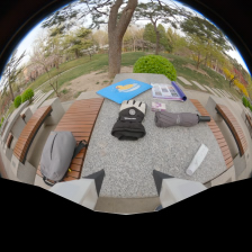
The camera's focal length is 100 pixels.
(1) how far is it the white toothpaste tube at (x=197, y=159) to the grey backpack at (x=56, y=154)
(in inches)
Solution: 31.0 in
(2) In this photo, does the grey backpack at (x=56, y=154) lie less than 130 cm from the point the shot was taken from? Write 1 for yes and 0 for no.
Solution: 1
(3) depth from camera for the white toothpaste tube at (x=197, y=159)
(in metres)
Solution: 0.256 m
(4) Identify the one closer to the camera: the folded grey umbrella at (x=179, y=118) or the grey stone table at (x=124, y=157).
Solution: the grey stone table
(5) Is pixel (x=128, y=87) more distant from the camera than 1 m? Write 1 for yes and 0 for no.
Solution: 0
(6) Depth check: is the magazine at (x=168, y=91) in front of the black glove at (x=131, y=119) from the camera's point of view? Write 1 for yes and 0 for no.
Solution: 0
